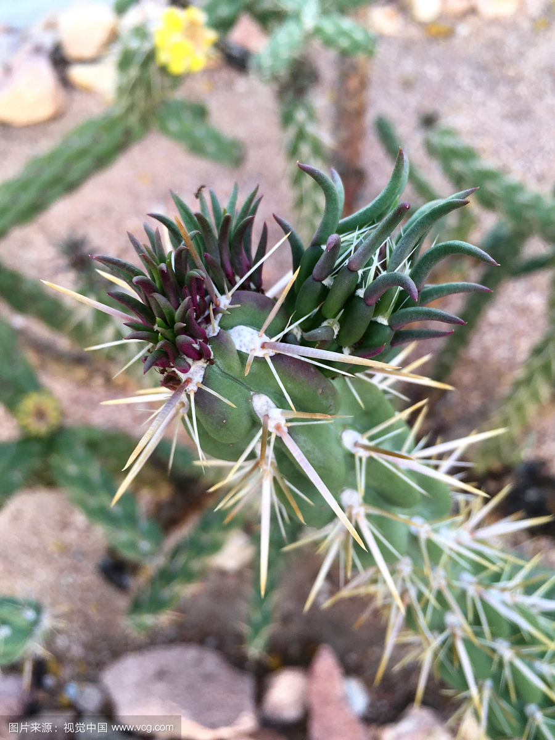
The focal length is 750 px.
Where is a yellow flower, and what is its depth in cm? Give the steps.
Location: (182, 40)
Edge pixels: (178, 74), (188, 7)
Size in pixels = √((188 − 178)² + (74 − 7)²) = 68 px
Real size ≈ 3.9 cm
Depth = focal length × real size / size in pixels = 750 × 3.9 / 68 = 43.0 cm
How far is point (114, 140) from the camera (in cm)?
45.9
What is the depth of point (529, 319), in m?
0.55
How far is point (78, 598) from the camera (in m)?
0.45
